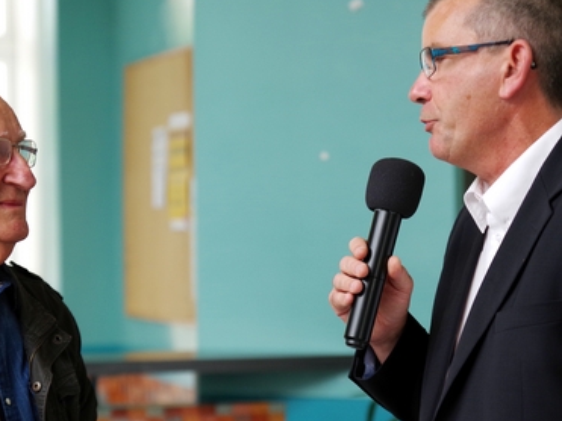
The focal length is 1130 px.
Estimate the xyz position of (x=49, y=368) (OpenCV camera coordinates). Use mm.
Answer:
(-356, 242, 1705)

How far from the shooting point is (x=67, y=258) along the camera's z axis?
5.64 meters

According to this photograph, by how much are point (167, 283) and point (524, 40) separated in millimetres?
3641

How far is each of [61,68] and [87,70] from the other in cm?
14

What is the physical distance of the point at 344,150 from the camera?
157 inches

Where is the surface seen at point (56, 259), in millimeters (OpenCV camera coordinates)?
(-1147, 251, 5717)

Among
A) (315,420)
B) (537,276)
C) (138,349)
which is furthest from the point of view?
(138,349)

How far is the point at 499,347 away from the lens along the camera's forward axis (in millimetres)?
1476

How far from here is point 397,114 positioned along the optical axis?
3967mm

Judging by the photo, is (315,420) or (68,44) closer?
(315,420)

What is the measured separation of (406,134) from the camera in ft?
13.0

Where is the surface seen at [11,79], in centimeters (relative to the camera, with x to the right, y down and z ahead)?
(-175, -85, 731)

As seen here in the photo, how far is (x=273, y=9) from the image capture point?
4.10m

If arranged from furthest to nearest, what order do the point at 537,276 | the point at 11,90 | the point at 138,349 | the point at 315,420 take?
the point at 11,90 > the point at 138,349 > the point at 315,420 > the point at 537,276

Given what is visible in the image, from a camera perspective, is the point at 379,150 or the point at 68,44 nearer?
the point at 379,150

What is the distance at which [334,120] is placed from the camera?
4.02 m

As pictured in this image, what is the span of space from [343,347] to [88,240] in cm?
210

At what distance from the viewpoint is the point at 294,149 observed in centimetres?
405

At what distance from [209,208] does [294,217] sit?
12.6 inches

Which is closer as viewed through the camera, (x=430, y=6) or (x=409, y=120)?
(x=430, y=6)

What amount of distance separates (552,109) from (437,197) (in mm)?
2254

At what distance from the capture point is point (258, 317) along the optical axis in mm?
4077

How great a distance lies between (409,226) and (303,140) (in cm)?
51
